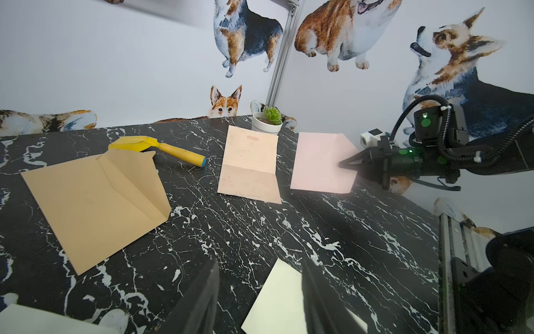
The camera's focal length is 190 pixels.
TCP to the yellow toy shovel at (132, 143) along tool axis - 30.1 centimetres
the yellow toy shovel lateral offset from the fingertips - left 26.7 centimetres
